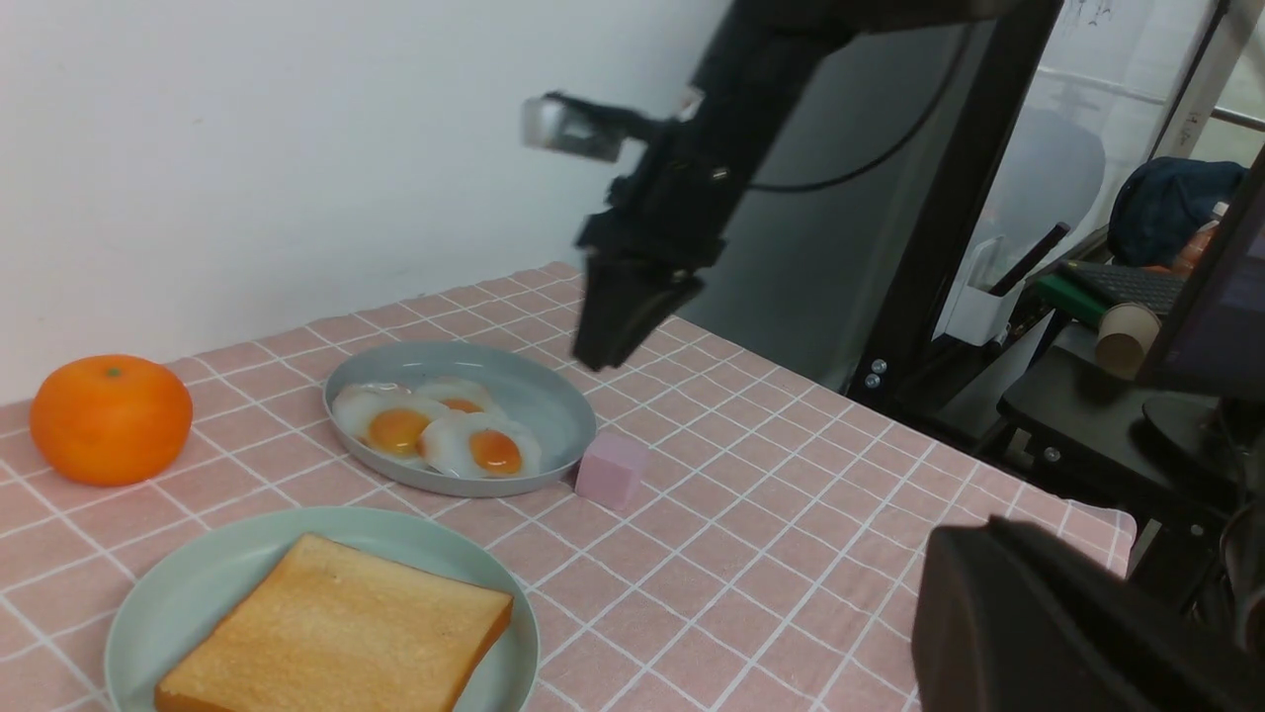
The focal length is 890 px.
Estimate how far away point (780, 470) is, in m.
0.725
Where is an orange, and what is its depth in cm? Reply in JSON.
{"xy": [112, 406], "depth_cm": 46.8}
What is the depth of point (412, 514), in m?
0.541
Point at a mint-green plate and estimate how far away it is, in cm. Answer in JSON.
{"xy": [186, 594], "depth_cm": 43.0}
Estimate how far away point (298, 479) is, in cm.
54.5
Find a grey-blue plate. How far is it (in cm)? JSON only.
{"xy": [538, 397], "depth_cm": 68.5}
